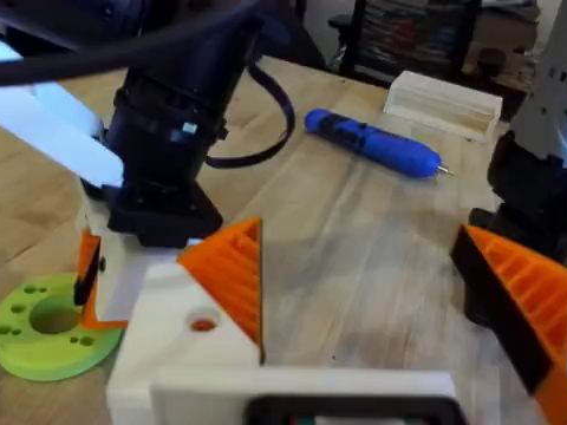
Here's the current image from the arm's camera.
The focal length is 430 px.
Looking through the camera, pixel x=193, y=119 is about 226 mm away.
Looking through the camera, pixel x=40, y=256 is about 362 mm away.
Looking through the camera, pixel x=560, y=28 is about 331 mm away.
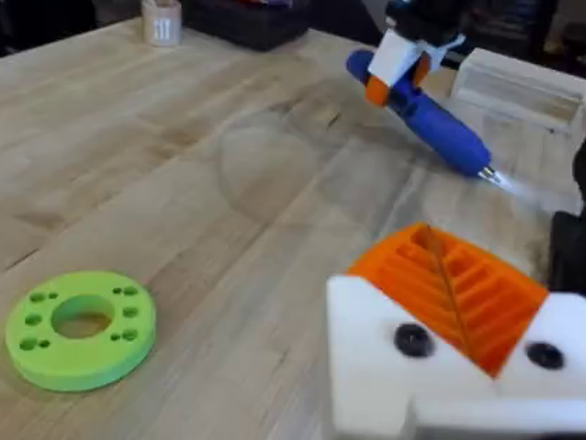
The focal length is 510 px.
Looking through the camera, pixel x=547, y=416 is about 79 mm away.
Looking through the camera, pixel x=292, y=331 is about 360 mm away.
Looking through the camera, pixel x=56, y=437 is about 277 mm away.
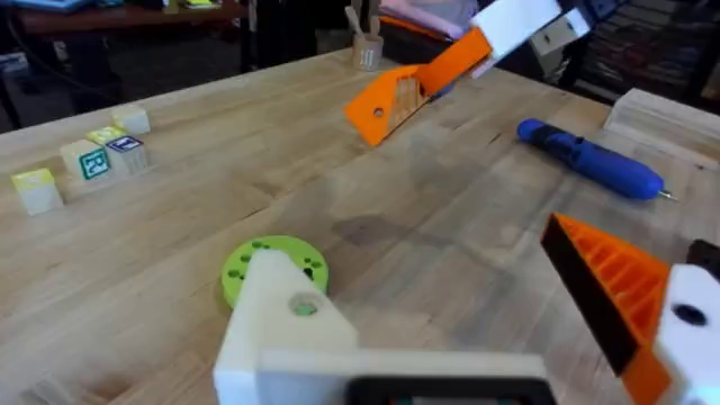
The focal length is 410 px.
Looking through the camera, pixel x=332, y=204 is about 453 mm away.
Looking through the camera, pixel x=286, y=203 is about 444 mm away.
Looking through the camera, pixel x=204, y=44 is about 3133 mm away.
